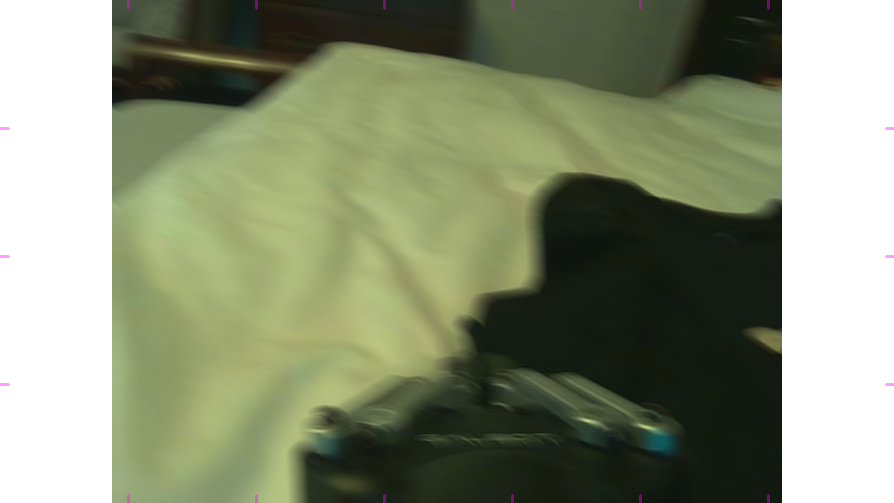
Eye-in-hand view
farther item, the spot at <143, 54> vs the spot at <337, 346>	The spot at <143, 54>
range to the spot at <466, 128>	648 millimeters
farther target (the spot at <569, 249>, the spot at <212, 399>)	The spot at <569, 249>
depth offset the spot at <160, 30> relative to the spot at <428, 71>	1325 millimeters
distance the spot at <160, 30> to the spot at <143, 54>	1375 millimeters
